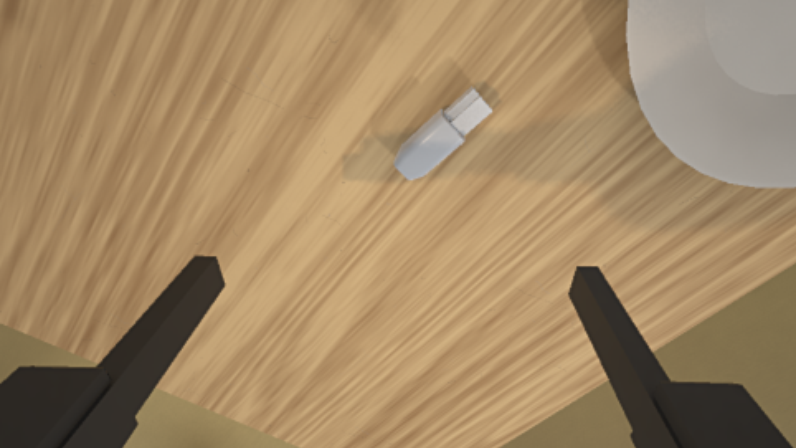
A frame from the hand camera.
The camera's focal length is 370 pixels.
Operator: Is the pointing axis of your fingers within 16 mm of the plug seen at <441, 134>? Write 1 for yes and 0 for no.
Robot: 0
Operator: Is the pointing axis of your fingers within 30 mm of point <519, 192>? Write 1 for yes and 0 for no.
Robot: 0
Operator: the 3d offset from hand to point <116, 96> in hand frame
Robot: left by 119 mm, up by 38 mm, forward by 67 mm
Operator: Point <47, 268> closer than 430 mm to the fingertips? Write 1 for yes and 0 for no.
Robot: 1
